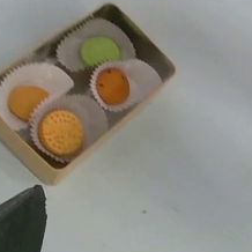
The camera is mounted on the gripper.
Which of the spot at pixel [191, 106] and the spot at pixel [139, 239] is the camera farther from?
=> the spot at pixel [191, 106]
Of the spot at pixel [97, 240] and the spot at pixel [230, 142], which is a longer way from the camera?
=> the spot at pixel [230, 142]
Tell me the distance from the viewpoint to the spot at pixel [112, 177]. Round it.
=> ~50 centimeters
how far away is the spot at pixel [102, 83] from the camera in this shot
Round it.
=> ~51 centimeters
